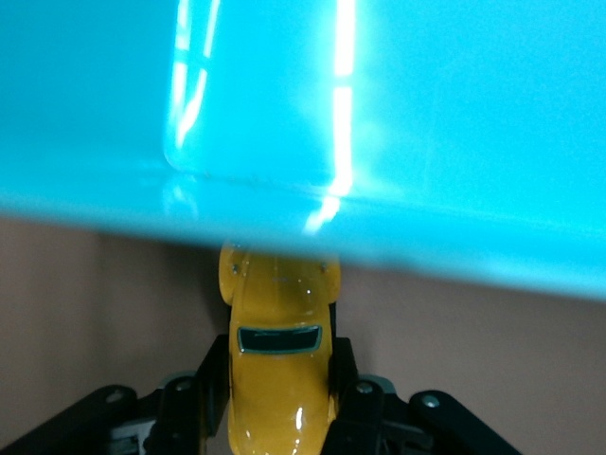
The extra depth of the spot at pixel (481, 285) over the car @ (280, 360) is 5.3cm.
